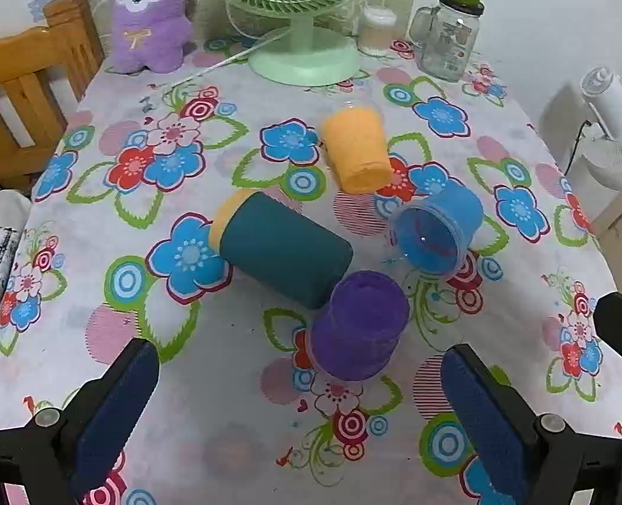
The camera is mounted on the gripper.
<question>Please identify which of the spot at pixel column 265, row 354 and the spot at pixel column 323, row 177 is nearest the camera.</question>
<answer>the spot at pixel column 265, row 354</answer>
<question>the depth at the spot at pixel column 12, row 158, in centimeters?</question>
<answer>63.0 cm</answer>
<question>Roughly how far is the spot at pixel column 573, row 214 from the spot at pixel column 323, row 177 in the actual scene, in centimeters?</question>
<answer>34.3 cm</answer>
<question>How much farther into the scene does the spot at pixel column 573, row 214 lie than the spot at pixel column 156, row 482, in centimeters?</question>
<answer>16.9 cm</answer>
<question>For this image, determine the depth of the spot at pixel column 17, row 74. Use centimeters.</question>
<answer>45.5 cm</answer>
